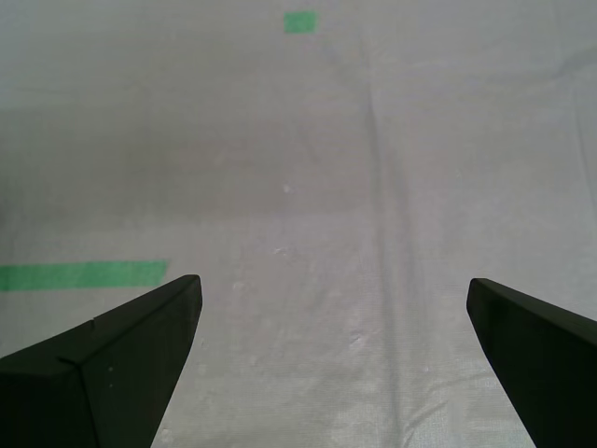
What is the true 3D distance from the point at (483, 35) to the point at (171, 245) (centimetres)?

About 32.4 cm.

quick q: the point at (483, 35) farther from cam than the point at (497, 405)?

Yes.

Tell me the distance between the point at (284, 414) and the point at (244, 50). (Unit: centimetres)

About 29.0 cm.

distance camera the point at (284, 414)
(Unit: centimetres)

About 25.1 cm.

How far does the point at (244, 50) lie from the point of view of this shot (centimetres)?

About 30.8 cm.

